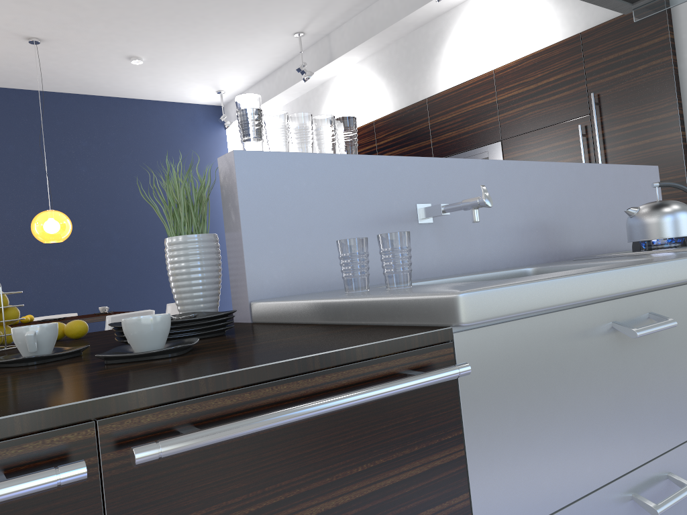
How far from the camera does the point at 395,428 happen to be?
34.1 inches

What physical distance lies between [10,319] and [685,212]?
2059 millimetres

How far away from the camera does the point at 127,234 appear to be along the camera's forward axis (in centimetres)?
763

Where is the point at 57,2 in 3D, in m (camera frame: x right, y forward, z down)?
(-2.45, 5.09, -2.18)

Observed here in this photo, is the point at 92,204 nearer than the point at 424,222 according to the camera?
No

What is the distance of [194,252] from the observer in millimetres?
1583

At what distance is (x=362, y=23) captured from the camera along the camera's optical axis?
19.4ft

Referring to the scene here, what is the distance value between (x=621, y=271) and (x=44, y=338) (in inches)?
44.1

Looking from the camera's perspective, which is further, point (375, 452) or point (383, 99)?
point (383, 99)

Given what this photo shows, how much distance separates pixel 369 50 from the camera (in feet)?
20.2

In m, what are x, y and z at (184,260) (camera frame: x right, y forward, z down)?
(-0.42, 1.58, 0.01)

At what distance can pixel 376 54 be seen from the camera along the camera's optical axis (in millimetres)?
6240

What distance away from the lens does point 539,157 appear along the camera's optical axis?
466 cm

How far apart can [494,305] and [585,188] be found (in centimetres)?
169

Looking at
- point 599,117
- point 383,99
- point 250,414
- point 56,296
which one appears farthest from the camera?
point 56,296

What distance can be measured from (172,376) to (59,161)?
290 inches

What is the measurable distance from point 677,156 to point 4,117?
690 centimetres

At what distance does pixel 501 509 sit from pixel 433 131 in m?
4.89

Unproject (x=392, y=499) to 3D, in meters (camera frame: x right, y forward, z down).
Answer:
(0.07, 0.85, 0.35)

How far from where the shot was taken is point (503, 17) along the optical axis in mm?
4911

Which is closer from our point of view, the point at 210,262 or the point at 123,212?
the point at 210,262

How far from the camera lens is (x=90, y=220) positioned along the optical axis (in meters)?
7.38

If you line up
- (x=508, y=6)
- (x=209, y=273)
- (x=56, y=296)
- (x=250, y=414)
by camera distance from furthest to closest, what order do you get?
(x=56, y=296), (x=508, y=6), (x=209, y=273), (x=250, y=414)
